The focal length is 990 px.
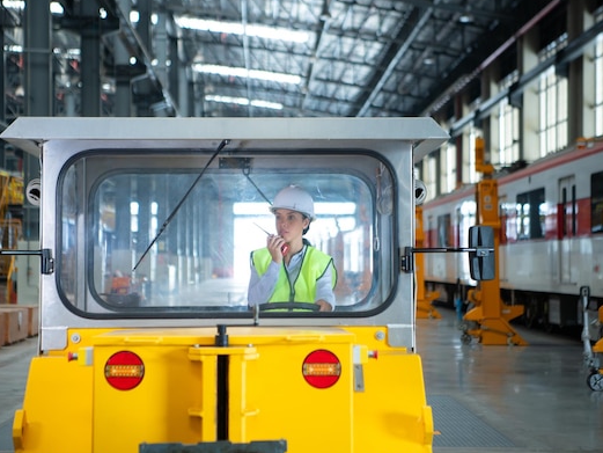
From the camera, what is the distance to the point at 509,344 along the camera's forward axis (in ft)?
54.7

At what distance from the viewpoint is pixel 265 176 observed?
4529 mm

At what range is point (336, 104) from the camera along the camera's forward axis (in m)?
42.6

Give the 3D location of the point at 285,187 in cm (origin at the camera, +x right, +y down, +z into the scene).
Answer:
(-7, -18, 454)

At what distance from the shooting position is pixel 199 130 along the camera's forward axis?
421 cm

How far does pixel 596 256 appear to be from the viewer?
1507 centimetres

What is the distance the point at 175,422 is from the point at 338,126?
139 cm

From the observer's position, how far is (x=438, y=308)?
30299 mm

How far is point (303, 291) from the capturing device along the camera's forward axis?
458cm

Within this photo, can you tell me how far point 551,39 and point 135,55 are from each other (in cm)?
1099

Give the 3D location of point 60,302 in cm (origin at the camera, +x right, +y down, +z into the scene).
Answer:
(-106, 34, 437)

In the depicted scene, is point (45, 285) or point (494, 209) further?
point (494, 209)

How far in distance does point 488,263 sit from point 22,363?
11.4 m

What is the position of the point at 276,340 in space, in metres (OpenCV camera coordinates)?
(-0.10, 0.43, 3.79)

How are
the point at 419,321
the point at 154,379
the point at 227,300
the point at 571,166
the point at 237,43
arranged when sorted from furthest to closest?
1. the point at 237,43
2. the point at 419,321
3. the point at 571,166
4. the point at 227,300
5. the point at 154,379

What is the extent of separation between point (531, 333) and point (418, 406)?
16359mm

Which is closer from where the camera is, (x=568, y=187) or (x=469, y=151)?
(x=568, y=187)

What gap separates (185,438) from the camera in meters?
3.76

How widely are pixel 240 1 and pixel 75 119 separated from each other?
86.3ft

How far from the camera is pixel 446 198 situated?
26865 millimetres

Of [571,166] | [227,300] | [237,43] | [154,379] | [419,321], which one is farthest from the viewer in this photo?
[237,43]

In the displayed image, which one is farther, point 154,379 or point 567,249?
point 567,249

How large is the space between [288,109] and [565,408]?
35069 mm
